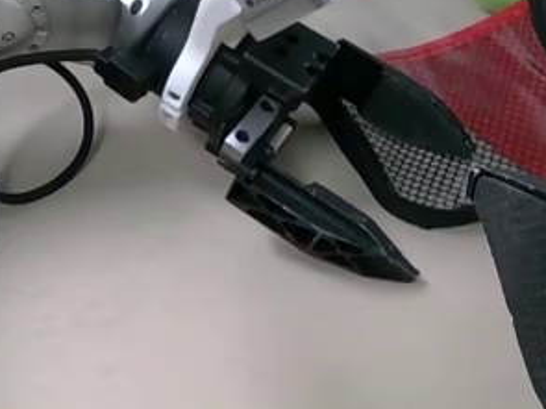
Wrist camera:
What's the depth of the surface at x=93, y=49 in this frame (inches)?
12.4 in
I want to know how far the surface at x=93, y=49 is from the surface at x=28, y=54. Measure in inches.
1.2 in
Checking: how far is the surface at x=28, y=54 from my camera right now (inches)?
12.4 in
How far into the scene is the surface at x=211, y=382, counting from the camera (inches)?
10.3 in
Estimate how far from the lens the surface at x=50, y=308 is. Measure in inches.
11.2 in
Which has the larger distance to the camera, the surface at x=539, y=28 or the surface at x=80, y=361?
the surface at x=539, y=28
